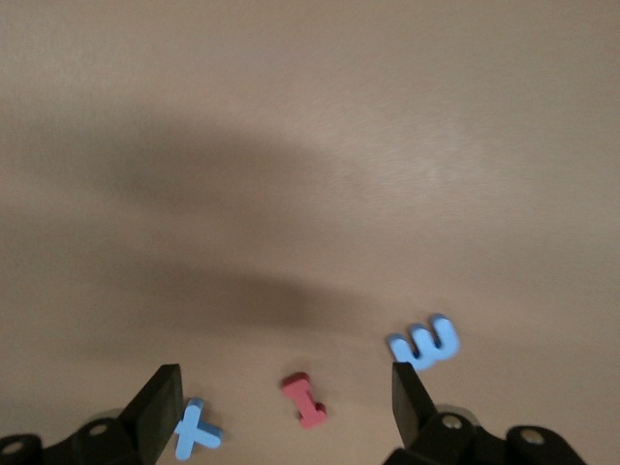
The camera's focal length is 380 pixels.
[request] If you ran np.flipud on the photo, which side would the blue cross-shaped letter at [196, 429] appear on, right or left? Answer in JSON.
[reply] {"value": "left"}
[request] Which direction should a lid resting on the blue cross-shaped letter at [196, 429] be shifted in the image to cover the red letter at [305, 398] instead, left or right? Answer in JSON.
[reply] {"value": "right"}
